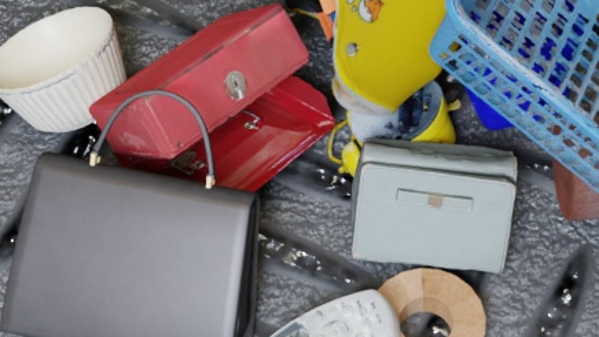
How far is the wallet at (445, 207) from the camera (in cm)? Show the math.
Edges: (352, 197), (516, 197)
Physical size ≈ 13.2 cm
Apparent size = 516 - 352 = 164 px
Focal length ≈ 1260 px
Depth = focal length × physical size / apparent size = 1260 × 13.2 / 164 = 101.4 cm
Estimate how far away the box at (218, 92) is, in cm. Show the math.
Edges: (120, 162), (302, 39)
Physical size ≈ 18.0 cm
Apparent size = √((302 - 120)² + (162 - 39)²) = 220 px
Depth = focal length × physical size / apparent size = 1260 × 18.0 / 220 = 103.1 cm
